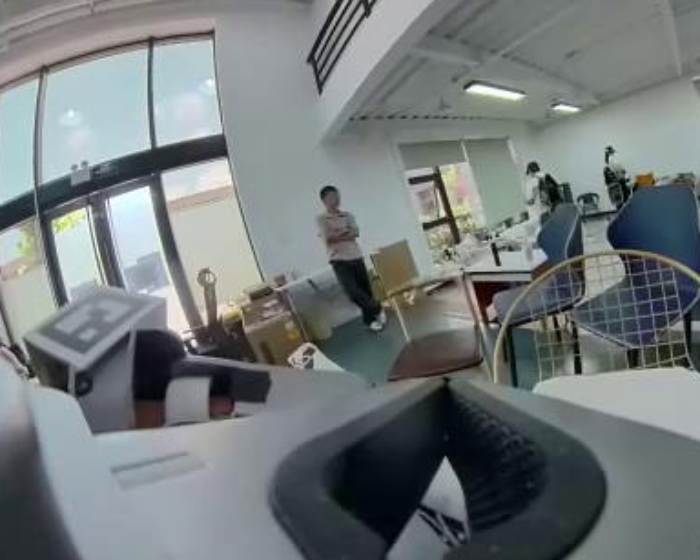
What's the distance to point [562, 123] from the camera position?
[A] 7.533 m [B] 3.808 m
B
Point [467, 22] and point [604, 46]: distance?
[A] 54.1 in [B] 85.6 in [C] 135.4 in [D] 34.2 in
B
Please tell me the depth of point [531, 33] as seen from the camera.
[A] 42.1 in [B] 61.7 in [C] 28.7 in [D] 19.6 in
B
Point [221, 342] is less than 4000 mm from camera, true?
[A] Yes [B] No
A
